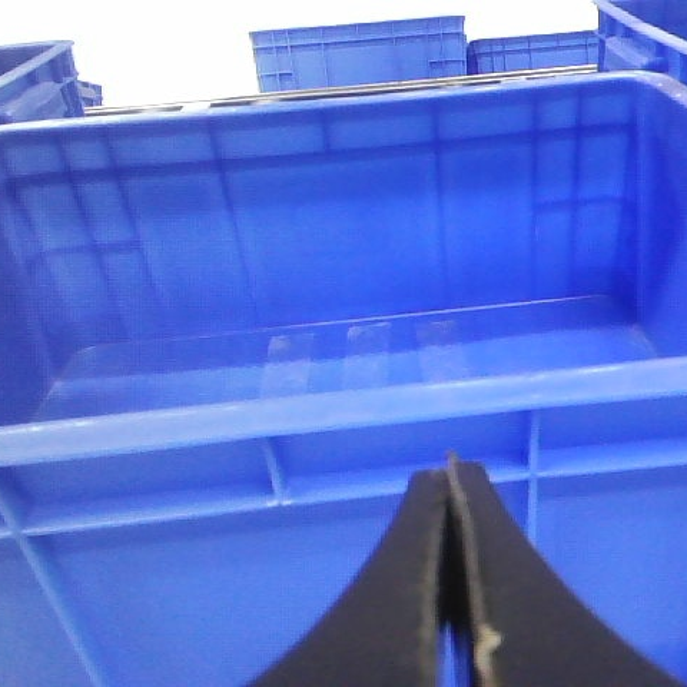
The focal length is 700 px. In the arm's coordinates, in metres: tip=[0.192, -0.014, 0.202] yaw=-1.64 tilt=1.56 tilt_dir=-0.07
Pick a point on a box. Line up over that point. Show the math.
Box: at (412, 394)
Spot straight below the gripper: (460, 595)
Gap right in the image ≈ -0.009 m
Gap up in the image ≈ 0.064 m
Image right, in the arm's axes = (cos(yaw), sin(yaw)) = (cos(-1.64), sin(-1.64)) = (-0.069, -0.998)
Image up, in the arm's axes = (-sin(yaw), cos(yaw)) = (0.998, -0.069)
Move = gap right × image right + gap up × image up = -0.009 × (-0.069, -0.998) + 0.064 × (0.998, -0.069) = (0.064, 0.005) m
Target = tip + move = (0.192, -0.014) + (0.064, 0.005) = (0.256, -0.009) m
Distance to move = √(0.064² + 0.005²) = 0.064 m
Lined up to begin with (within 0.02 m)? 0.064 ≥ 0.02, so no
